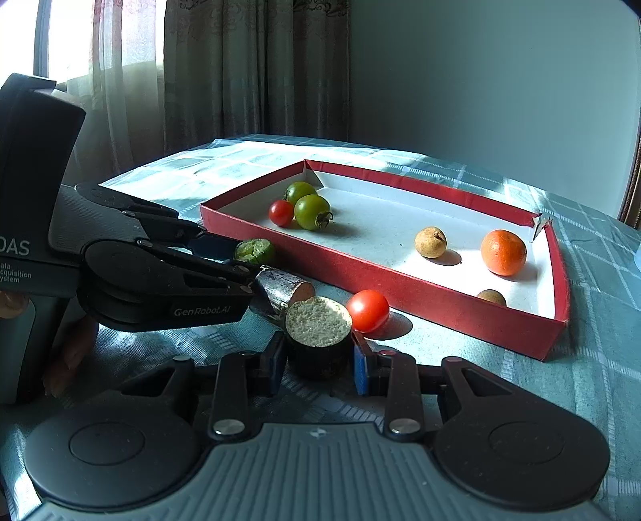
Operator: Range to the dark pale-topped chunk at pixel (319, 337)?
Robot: 4.9 in
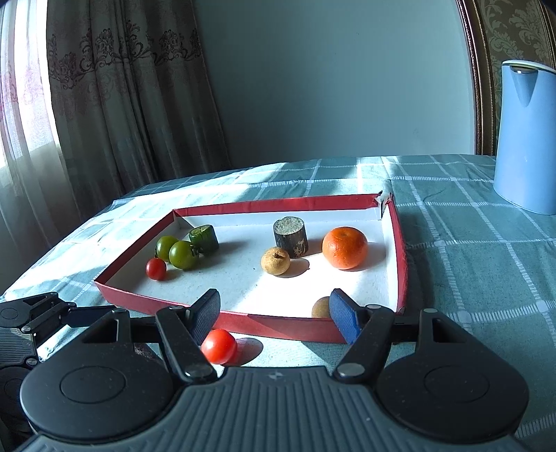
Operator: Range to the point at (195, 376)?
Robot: 2.1 in
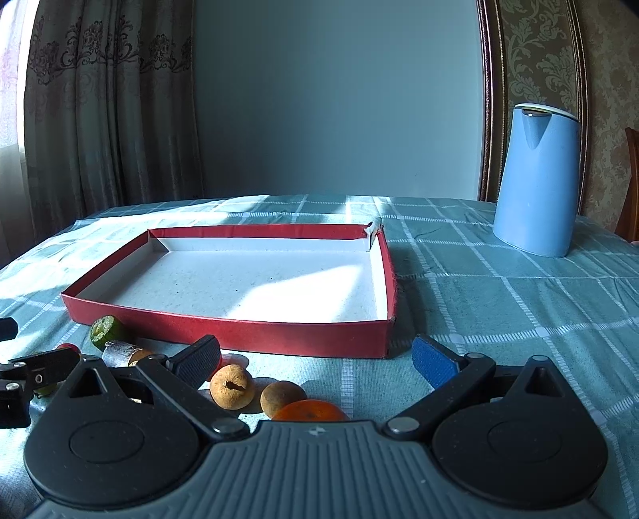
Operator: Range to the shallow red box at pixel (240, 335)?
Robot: 8.0 in
